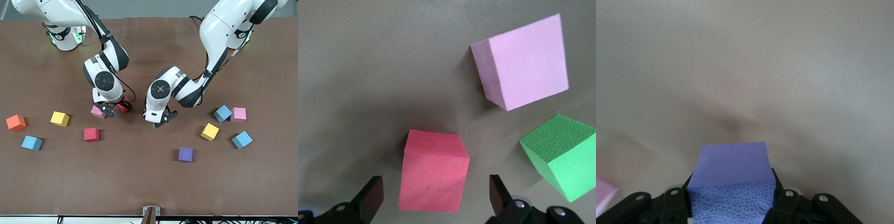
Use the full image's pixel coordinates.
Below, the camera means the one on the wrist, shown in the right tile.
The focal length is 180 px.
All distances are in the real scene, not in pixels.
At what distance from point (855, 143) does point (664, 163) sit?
22.9cm

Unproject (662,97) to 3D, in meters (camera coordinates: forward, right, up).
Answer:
(0.198, -0.093, 0.018)

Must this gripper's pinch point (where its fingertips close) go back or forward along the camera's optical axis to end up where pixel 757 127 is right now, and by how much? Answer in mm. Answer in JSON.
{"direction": "forward", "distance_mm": 41}

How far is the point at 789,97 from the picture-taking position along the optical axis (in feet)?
0.64

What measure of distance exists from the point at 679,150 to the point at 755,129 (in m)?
0.10

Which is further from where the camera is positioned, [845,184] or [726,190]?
[845,184]

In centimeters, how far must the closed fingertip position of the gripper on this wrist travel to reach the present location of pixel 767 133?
6.8

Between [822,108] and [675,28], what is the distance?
17.4 centimetres

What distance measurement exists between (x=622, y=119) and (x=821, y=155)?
237 mm

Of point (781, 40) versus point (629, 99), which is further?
point (629, 99)

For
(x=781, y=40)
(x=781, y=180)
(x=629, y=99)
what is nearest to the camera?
(x=781, y=40)

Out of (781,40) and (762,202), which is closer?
(762,202)

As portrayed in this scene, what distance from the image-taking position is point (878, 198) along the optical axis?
0.23m

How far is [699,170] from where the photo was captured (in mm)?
132

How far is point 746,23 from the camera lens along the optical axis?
175mm

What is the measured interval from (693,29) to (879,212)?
12.49 inches

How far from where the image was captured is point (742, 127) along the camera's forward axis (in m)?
0.20

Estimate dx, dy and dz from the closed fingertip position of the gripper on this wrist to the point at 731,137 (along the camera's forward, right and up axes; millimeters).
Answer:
(45, -7, 35)

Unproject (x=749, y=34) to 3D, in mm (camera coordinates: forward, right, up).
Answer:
(178, 2, 78)

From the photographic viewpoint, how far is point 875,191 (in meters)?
0.23

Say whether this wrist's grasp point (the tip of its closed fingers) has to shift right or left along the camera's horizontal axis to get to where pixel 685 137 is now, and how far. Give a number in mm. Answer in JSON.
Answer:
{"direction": "left", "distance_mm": 61}

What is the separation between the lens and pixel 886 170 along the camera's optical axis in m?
0.22

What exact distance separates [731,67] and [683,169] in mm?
138

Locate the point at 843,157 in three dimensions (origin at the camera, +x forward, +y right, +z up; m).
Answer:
(0.214, 0.116, -0.052)

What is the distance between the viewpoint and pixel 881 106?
0.20 m

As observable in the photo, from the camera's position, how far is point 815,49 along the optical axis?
18.0cm

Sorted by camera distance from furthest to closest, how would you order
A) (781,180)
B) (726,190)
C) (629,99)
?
(781,180) > (629,99) > (726,190)
